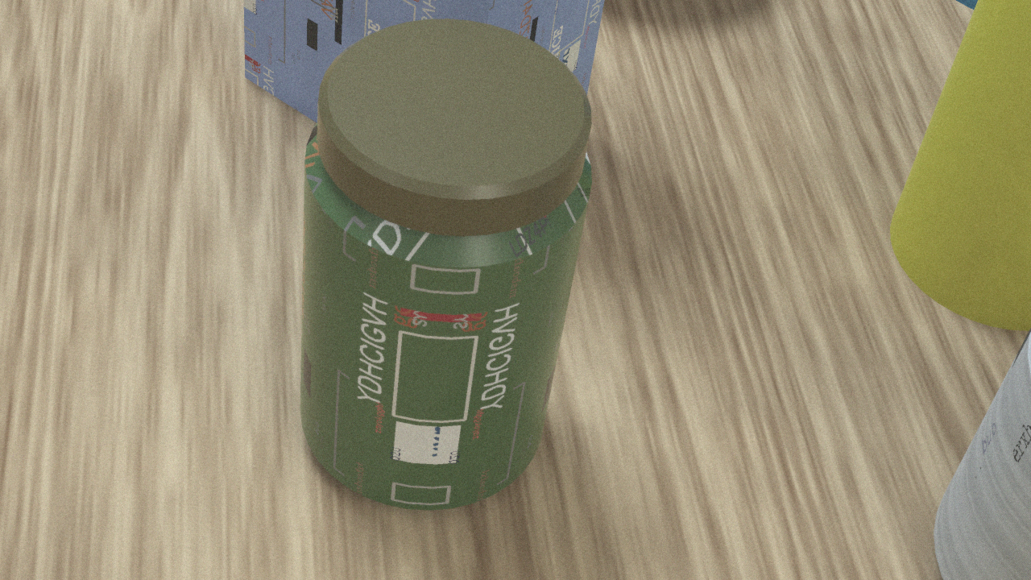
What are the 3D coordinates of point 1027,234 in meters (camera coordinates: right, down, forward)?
(0.150, -0.016, 0.462)

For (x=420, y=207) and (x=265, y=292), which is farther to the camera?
(x=265, y=292)

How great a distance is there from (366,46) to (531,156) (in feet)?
0.166

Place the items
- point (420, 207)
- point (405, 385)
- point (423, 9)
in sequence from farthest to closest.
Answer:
point (423, 9)
point (405, 385)
point (420, 207)

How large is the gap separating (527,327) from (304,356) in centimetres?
6.5

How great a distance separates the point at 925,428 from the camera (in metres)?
0.459

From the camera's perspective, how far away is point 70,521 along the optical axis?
0.405 meters

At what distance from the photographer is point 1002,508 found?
1.258ft

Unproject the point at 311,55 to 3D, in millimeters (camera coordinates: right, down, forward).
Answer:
(-65, -74, 502)

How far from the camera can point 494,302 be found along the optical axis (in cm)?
35.8

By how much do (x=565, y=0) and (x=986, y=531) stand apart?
197 millimetres

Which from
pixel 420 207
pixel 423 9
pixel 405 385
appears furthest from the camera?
pixel 423 9

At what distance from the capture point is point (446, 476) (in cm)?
40.3

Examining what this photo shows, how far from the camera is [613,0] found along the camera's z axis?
1.922ft

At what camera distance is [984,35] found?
1.456 feet

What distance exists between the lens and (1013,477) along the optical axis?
37.7 centimetres

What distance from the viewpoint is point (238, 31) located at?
0.549 metres

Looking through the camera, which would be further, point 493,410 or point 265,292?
point 265,292

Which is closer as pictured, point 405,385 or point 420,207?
point 420,207

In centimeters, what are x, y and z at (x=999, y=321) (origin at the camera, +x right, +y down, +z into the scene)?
(15.0, 1.0, 48.8)

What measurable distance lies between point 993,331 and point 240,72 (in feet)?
0.854

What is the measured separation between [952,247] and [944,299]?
0.020 meters

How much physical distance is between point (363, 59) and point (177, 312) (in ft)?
0.428
